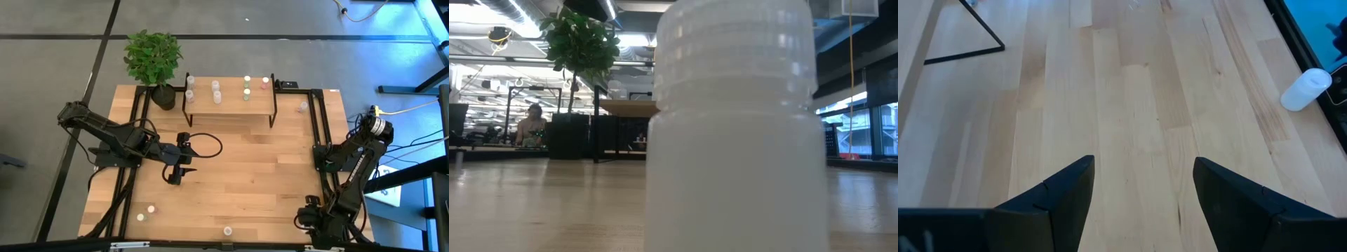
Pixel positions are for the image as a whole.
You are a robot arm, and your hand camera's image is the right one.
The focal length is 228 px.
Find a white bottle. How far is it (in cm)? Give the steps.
Position in the image: (1306, 89)
Endpoints: (1295, 80), (1315, 99)
Size in pixels = √((1315 - 1295)² + (99 - 80)²) = 28 px
Actual size ≈ 3.5 cm
Depth = focal length · actual size / size in pixels = 228 · 3.5 / 28 = 28.5 cm
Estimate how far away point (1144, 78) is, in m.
0.384
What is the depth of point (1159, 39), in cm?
41.5
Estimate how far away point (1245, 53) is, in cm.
38.2
